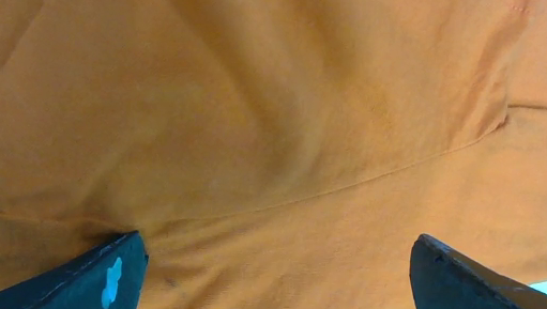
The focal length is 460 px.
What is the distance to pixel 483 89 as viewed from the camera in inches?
7.96

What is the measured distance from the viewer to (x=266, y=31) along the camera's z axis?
14.1 centimetres

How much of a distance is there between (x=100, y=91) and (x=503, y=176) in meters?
0.198

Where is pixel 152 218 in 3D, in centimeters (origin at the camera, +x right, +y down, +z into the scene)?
(-3.9, 2.1, 14.7)

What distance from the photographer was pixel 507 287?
3.80 inches

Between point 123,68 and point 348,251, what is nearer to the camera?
point 123,68

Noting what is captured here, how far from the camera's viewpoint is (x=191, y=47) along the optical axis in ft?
0.441

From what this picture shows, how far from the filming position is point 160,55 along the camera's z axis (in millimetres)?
132

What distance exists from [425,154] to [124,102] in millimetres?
128

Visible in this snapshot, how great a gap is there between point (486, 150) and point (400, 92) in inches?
2.67

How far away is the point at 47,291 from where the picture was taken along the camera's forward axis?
0.094 meters

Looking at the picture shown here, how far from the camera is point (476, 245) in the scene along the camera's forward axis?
0.245 meters

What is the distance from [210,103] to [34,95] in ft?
0.157

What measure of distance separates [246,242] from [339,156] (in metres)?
0.047

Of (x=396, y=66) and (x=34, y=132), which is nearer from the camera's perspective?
(x=34, y=132)

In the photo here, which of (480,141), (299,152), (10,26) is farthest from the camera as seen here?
(480,141)

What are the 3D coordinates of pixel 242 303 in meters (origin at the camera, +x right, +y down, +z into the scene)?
(-0.012, 0.059, 0.178)

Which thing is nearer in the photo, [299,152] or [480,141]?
[299,152]

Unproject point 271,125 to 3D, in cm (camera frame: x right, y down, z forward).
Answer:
(-0.1, -0.9, 15.1)

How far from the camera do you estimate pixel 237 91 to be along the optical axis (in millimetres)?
144

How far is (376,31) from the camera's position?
165mm

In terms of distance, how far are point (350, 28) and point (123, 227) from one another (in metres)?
0.099

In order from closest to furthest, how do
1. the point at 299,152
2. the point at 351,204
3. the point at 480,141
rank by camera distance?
the point at 299,152
the point at 351,204
the point at 480,141
